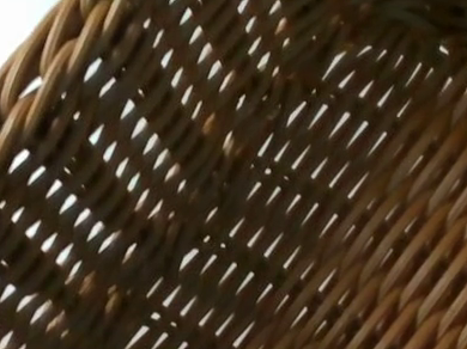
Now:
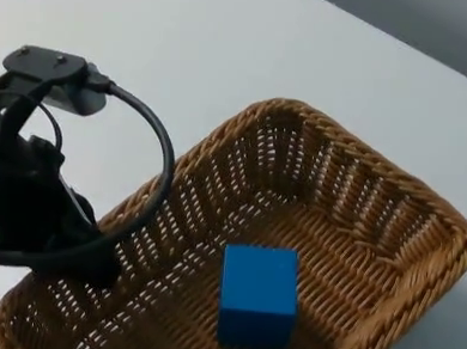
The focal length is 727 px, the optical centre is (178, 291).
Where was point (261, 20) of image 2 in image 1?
out of view
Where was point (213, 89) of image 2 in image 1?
out of view
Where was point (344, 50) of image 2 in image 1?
out of view
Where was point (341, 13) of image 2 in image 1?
out of view
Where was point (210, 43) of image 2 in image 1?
out of view
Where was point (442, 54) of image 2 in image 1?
out of view
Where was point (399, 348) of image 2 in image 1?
out of view
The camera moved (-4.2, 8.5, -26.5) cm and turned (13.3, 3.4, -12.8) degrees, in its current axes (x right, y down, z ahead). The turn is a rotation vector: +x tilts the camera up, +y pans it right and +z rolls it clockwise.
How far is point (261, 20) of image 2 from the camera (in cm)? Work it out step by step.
Same point in image 1: out of view, so can't triangulate
Depth ≈ 74.1 cm
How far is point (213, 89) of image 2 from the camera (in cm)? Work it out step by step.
Same point in image 1: out of view, so can't triangulate
Depth ≈ 68.9 cm
